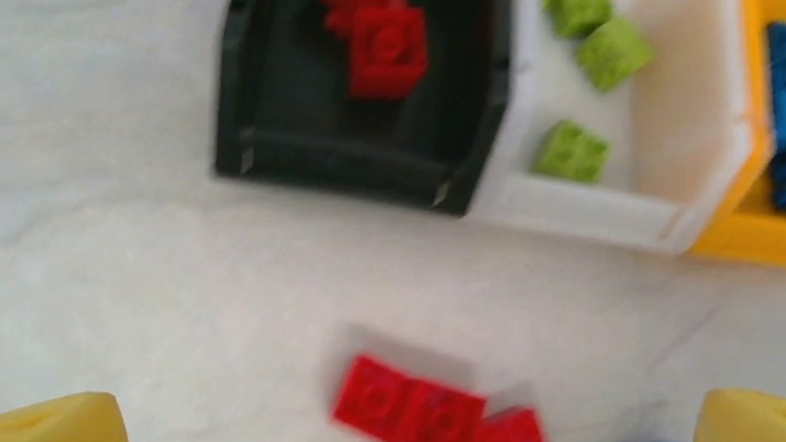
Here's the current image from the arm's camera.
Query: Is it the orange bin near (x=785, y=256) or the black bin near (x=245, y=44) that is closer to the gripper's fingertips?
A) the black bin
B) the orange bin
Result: A
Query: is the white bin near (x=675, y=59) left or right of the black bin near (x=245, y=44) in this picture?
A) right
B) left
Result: A
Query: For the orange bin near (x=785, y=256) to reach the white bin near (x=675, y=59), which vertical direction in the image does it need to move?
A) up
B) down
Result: A
